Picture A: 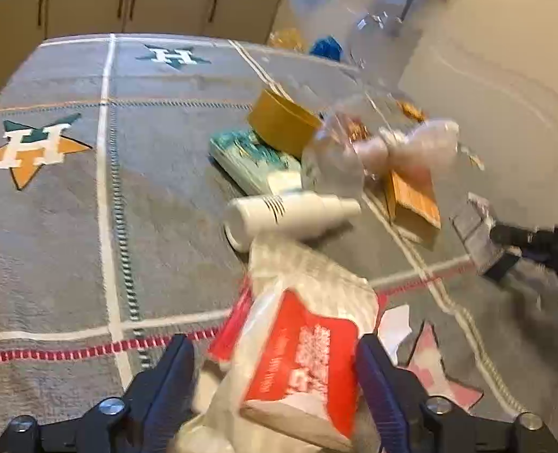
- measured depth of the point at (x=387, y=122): 45.0 cm
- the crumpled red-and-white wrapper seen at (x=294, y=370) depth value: 10.3 cm
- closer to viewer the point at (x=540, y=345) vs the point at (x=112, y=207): The point at (x=112, y=207)
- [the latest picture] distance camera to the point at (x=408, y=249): 24.7 cm
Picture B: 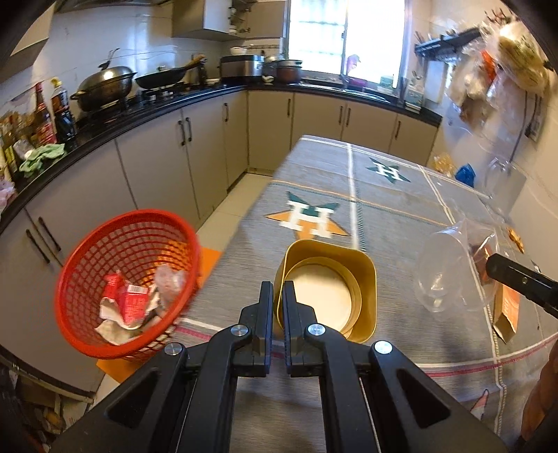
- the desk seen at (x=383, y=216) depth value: 28.7 cm
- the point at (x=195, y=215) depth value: 118.9 cm
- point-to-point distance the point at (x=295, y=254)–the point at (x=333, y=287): 3.5 cm
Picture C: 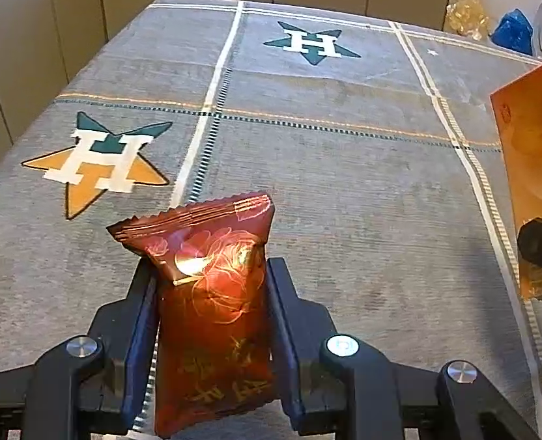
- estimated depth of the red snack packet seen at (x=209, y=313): 10.3 cm
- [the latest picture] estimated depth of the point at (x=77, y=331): 16.6 cm
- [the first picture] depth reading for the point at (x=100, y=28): 110.2 cm
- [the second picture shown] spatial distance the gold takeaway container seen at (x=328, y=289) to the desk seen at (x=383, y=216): 20.2 cm
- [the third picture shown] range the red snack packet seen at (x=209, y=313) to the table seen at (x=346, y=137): 22.1 cm
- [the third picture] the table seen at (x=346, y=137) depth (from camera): 29.3 cm
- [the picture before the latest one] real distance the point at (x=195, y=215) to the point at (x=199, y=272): 108.3 cm
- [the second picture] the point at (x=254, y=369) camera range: 6.5 cm
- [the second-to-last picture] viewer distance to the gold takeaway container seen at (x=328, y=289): 13.8 cm
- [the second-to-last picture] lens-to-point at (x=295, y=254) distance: 13.7 cm
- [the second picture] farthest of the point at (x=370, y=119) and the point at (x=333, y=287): The point at (x=370, y=119)
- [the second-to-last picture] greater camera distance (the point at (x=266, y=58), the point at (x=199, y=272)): The point at (x=266, y=58)
